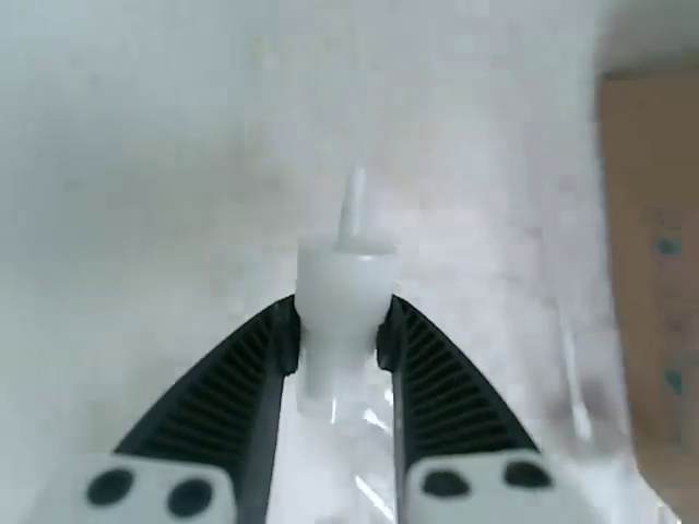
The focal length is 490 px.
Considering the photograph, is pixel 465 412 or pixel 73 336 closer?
pixel 465 412

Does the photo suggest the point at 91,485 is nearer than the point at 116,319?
Yes

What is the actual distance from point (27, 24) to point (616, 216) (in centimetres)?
18.2

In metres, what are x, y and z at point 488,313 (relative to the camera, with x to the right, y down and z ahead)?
(0.043, 0.018, 0.168)

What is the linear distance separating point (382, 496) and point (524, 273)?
9.8cm

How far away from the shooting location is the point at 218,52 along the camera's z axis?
14.0 cm

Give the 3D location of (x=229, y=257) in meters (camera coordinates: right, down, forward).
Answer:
(-0.042, -0.002, 0.157)

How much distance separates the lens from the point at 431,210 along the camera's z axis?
6.18 inches

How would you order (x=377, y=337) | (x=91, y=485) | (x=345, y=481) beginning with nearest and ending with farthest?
(x=91, y=485), (x=377, y=337), (x=345, y=481)

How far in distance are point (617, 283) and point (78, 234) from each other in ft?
0.571

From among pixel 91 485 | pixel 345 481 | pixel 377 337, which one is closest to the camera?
pixel 91 485

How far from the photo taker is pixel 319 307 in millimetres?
126

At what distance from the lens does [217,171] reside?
0.490 ft

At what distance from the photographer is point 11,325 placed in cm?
15.8

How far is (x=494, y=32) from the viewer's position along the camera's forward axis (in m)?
0.144

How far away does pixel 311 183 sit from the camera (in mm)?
152

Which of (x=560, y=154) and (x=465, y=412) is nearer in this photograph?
(x=465, y=412)

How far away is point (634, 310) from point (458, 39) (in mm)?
102

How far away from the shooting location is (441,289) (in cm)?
16.5

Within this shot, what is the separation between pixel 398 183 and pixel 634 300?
84 mm

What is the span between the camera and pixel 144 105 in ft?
0.469

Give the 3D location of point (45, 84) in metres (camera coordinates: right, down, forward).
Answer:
(-0.090, -0.050, 0.139)

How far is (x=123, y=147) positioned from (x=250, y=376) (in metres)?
0.085
